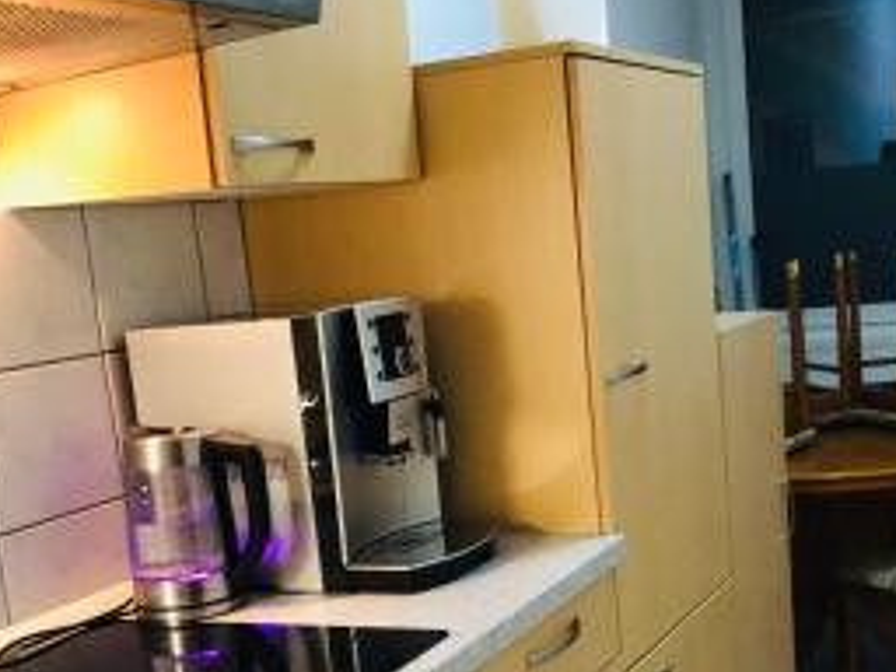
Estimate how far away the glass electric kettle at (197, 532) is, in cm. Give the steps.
Edges: (191, 429), (191, 615)
Actual size: about 23.3 cm
Size in pixels = 615 - 429 = 186 px
Focal length: about 1410 px
Distance = focal length * actual size / size in pixels = 1410 * 23.3 / 186 = 176.6 cm
